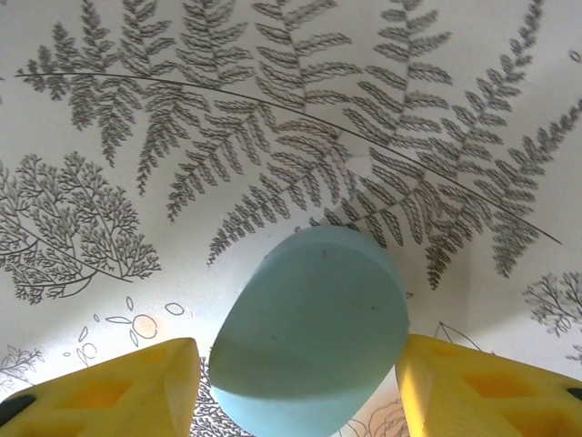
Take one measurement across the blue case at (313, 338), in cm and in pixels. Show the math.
True size ≈ 4.2 cm
Opposite edges: (242, 292), (380, 382)
Apparent size = √((380 - 242)² + (382 - 292)²) = 165 px
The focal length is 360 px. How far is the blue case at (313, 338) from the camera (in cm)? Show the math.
Distance = focal length · true size / apparent size = 360 · 4.2 / 165 = 9.2 cm
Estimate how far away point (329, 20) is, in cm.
9.2
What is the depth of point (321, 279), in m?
0.088
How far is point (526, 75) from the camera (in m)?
0.088
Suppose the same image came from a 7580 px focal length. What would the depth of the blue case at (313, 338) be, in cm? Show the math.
Distance = focal length · true size / apparent size = 7580 · 4.2 / 165 = 192.9 cm
